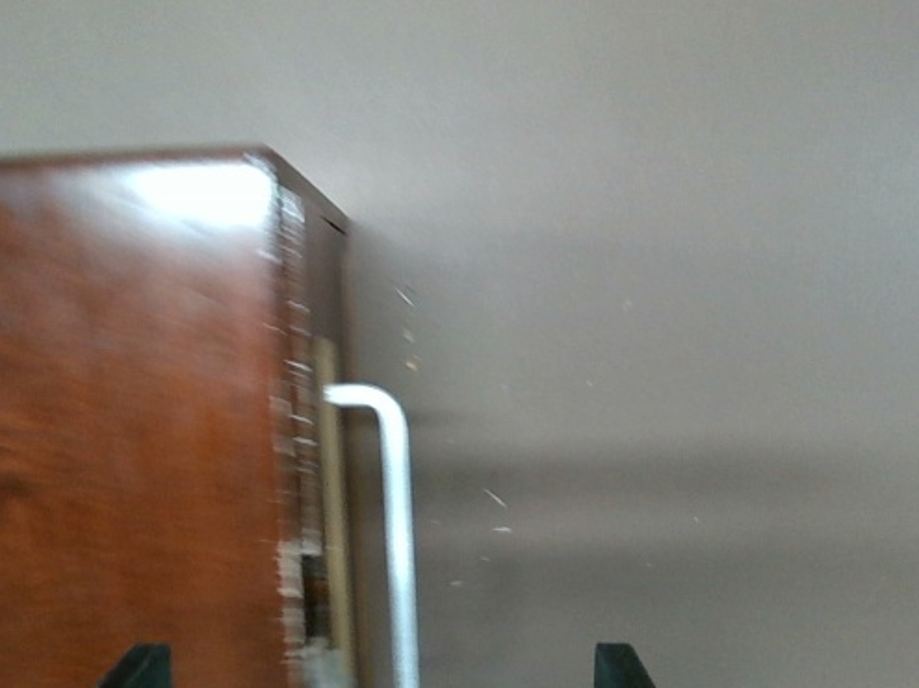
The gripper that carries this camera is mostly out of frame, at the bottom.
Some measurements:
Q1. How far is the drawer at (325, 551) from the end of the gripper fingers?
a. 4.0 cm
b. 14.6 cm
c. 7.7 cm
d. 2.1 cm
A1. b

